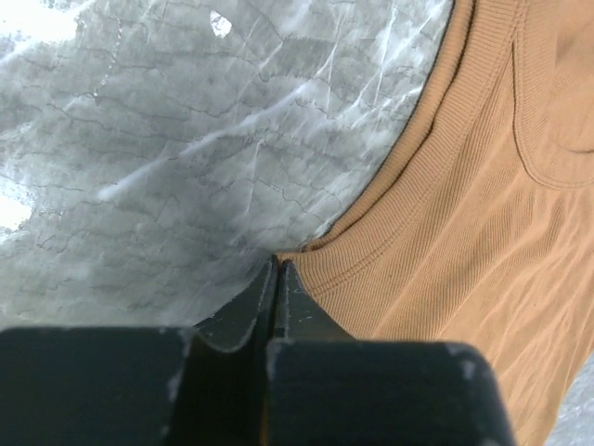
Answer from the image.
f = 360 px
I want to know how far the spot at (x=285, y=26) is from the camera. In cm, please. Estimated at 12.3 centimeters.
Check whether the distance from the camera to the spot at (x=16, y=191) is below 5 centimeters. Nope.
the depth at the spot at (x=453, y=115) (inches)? 6.4 inches.
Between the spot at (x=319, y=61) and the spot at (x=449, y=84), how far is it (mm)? They're about 67 millimeters apart.
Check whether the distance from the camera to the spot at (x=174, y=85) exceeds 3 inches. Yep.
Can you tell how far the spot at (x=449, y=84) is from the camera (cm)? About 16.1 centimeters.
